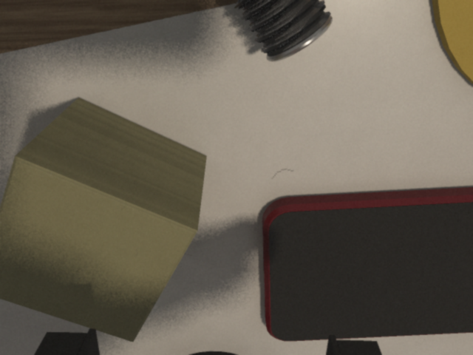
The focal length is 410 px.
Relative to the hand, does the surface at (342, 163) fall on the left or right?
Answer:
Right.
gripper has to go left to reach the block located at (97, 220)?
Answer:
Yes.
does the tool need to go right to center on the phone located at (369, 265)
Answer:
Yes.
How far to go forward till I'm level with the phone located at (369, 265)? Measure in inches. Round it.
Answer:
Around 2 inches.
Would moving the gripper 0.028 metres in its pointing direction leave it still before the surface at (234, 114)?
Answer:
Yes.
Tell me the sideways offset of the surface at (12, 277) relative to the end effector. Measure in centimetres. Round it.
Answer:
Left by 5 centimetres.
